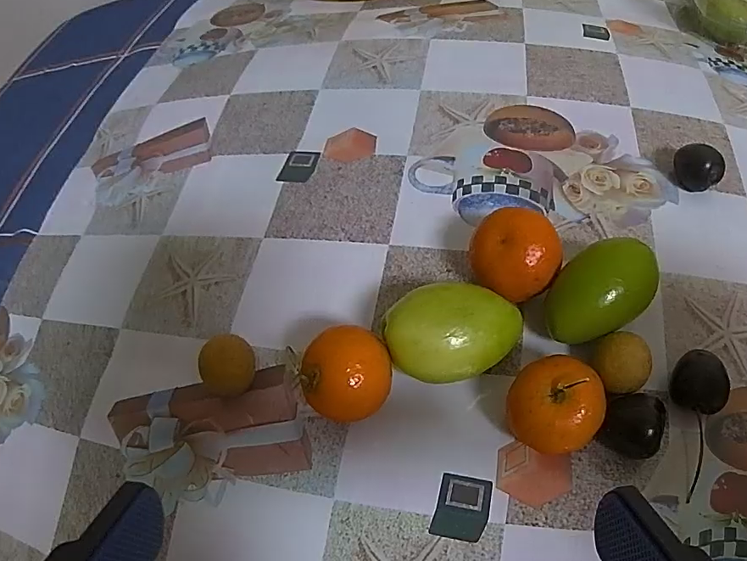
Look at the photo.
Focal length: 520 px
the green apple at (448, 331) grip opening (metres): 0.04
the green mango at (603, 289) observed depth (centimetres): 19
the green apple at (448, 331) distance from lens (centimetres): 19
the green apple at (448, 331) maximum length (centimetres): 5
